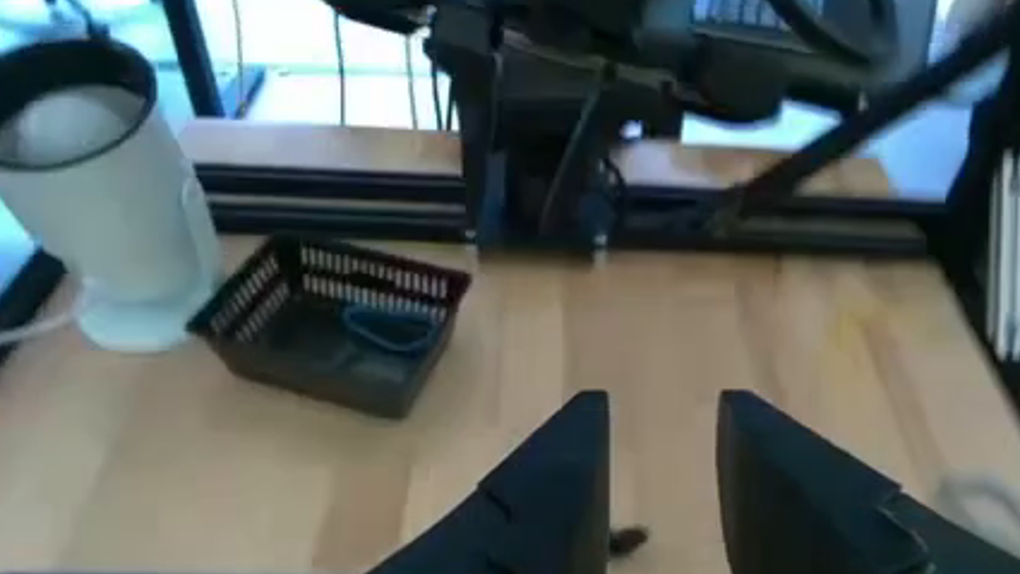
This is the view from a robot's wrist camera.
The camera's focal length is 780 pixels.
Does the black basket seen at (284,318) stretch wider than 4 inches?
Yep.
